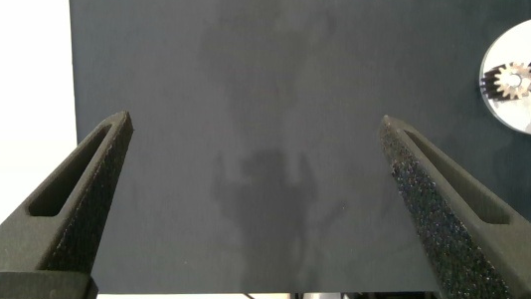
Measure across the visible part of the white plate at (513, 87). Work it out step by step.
True span ~ 12.3 cm
Endpoints: (513, 27), (513, 129)
Span in the image = 129 - 27 = 102 px
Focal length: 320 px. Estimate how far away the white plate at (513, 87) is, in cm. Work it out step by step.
Depth = focal length * true span / span in the image = 320 * 12.3 / 102 = 38.6 cm
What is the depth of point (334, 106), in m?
0.421
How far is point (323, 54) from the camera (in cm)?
42.3
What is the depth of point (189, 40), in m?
0.442
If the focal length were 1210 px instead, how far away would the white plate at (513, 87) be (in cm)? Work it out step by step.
Depth = focal length * true span / span in the image = 1210 * 12.3 / 102 = 145.9 cm
